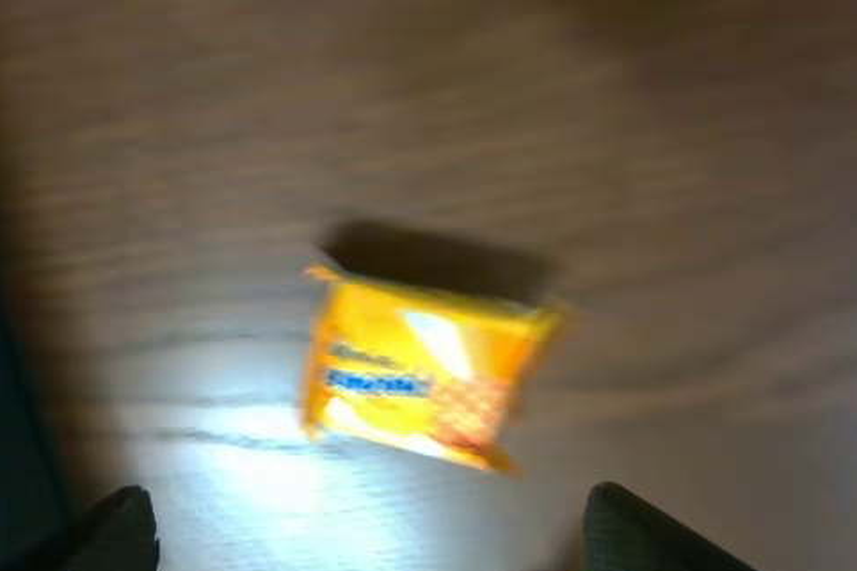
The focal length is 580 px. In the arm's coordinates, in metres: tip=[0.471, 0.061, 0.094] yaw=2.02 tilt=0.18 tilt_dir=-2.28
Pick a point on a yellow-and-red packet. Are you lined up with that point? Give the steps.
Yellow-and-red packet: at (424, 353)
Where the gripper would land: (381, 365)
Offset right in the image: about 0.013 m
Offset up in the image: about 0.004 m
Image right, in the arm's axes = (cos(yaw), sin(yaw)) = (cos(2.02), sin(2.02)) = (-0.434, 0.901)
Image up, in the arm's axes = (-sin(yaw), cos(yaw)) = (-0.901, -0.434)
Move = offset right * image right + offset up * image up = 0.013 * (-0.434, 0.901) + 0.004 * (-0.901, -0.434) = (-0.009, 0.010) m
New position = tip + move = (0.471, 0.061) + (-0.009, 0.010) = (0.462, 0.071) m
Length of the move = sqrt((-0.009)^2 + 0.010^2) = 0.013 m
Lined up (within 0.02 m)? 0.013 < 0.02, so yes
